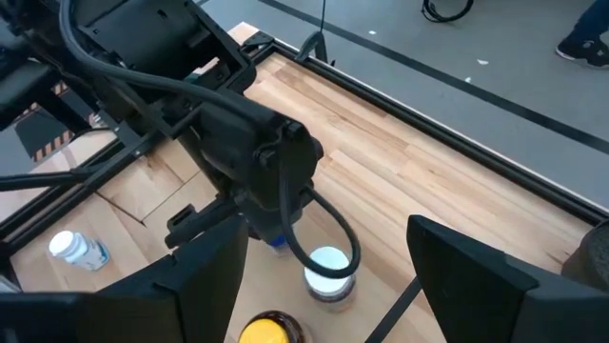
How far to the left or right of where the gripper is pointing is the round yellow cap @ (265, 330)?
Around 4.7 centimetres to the left.
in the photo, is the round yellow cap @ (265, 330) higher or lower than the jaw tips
In the photo, the round yellow cap @ (265, 330) appears lower than the jaw tips.
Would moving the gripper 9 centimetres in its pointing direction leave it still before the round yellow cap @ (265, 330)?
Yes.
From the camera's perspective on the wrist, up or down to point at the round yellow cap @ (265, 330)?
I'd say down.
